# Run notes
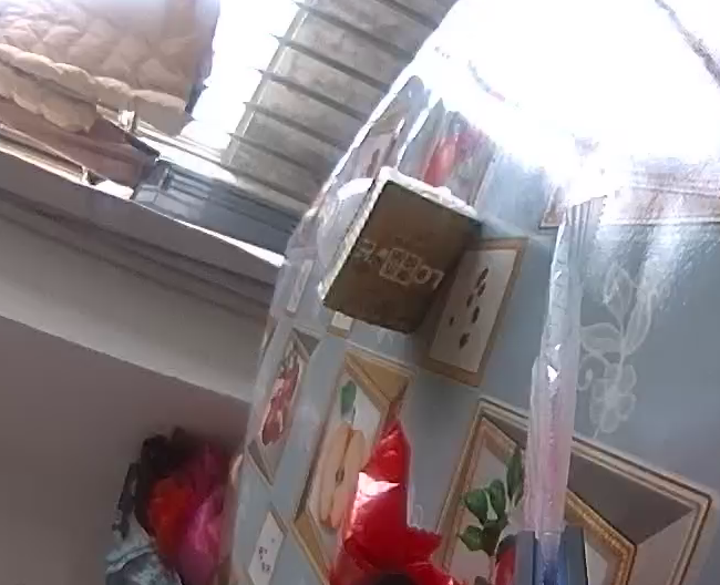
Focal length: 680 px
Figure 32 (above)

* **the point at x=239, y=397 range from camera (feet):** 5
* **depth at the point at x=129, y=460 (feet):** 5
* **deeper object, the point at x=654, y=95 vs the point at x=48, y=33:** point at x=48, y=33
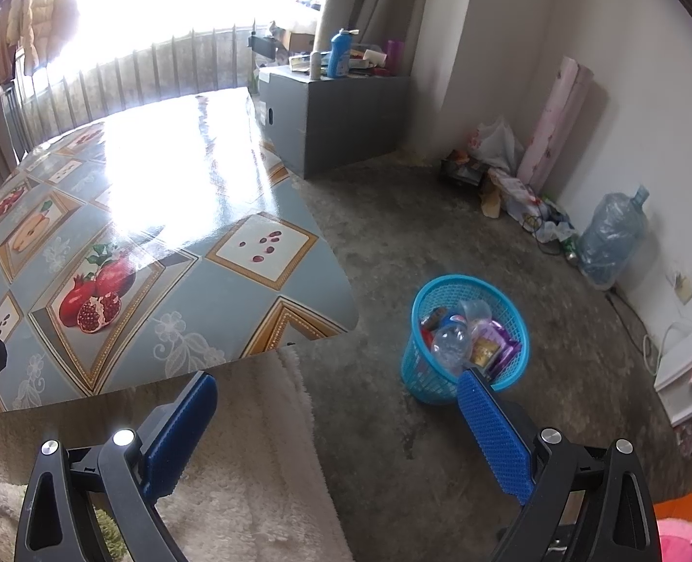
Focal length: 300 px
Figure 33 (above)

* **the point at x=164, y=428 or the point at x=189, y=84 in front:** point at x=164, y=428
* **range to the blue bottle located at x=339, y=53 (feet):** 3
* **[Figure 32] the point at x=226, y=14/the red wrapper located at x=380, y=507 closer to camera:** red wrapper located at x=380, y=507
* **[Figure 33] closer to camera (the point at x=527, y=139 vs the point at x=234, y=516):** point at x=234, y=516
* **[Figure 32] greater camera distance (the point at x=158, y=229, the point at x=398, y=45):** point at x=398, y=45
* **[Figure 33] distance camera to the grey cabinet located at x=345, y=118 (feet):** 3
